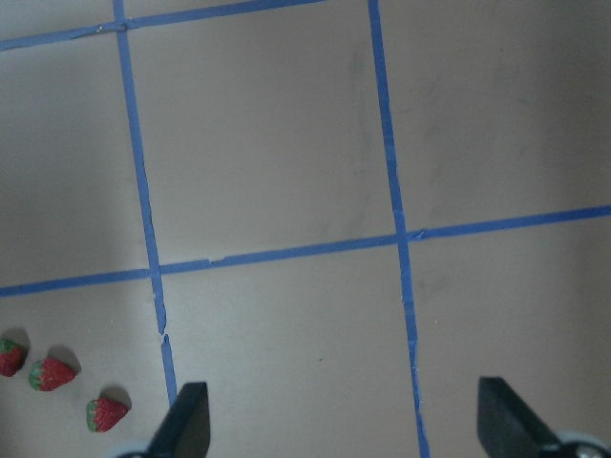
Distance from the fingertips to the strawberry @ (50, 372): 37.5 cm.
